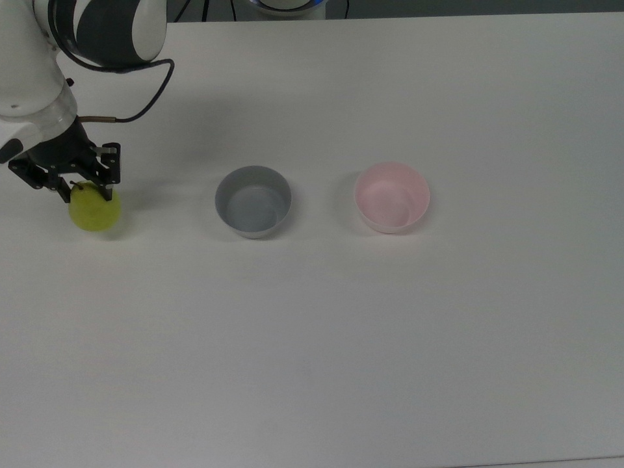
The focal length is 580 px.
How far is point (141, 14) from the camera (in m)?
0.584
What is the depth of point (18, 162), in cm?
74.2
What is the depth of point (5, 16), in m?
0.531
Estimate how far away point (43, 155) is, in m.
0.690
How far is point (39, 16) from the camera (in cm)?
59.3
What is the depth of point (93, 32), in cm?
58.0
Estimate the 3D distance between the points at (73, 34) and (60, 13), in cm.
2.2
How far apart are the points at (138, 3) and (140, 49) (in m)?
0.045
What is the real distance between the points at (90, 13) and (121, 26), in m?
0.033
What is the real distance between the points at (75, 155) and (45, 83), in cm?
12.1
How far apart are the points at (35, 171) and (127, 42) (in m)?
0.300
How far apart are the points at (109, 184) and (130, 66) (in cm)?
25.0
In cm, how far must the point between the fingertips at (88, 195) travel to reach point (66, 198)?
2.9
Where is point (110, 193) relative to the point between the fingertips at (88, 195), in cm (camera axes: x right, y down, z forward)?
3.6, -0.2, -0.9
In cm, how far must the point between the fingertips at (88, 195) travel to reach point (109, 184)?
4.5
